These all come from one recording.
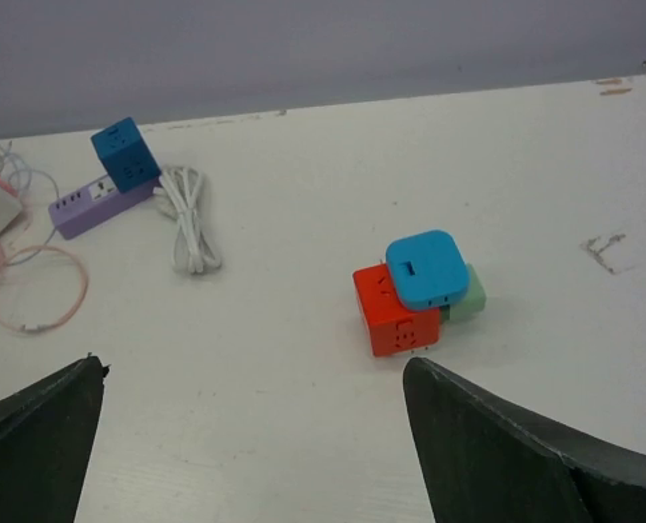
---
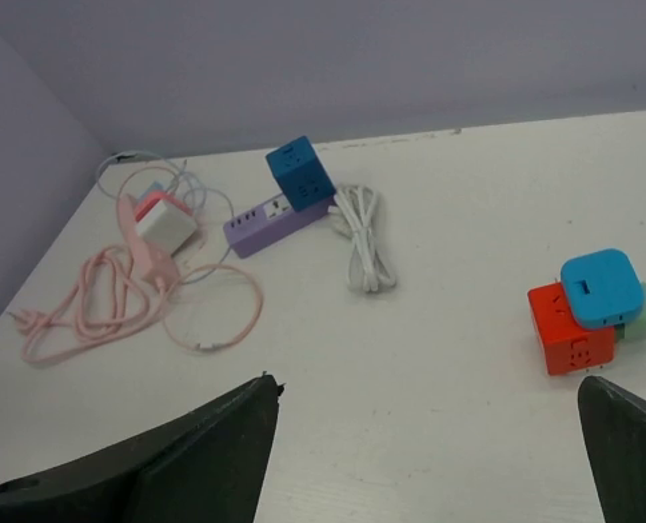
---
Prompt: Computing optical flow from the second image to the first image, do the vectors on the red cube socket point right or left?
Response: left

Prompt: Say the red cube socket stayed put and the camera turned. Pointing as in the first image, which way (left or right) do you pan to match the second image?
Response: left

